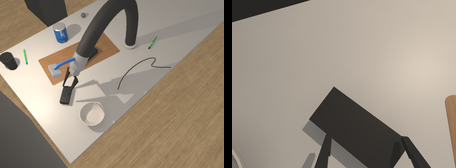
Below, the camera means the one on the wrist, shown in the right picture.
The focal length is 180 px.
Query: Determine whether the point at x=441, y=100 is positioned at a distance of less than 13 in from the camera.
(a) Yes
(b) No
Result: a
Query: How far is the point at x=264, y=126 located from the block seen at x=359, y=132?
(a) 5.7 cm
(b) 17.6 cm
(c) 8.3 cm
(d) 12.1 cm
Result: d
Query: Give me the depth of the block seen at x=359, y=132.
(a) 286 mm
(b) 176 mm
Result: b
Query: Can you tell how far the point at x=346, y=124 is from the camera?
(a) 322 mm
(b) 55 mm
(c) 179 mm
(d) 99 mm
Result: c
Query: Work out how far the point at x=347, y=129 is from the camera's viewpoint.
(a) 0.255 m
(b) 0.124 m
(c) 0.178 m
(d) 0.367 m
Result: c
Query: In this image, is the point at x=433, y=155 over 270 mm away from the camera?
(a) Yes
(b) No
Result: b
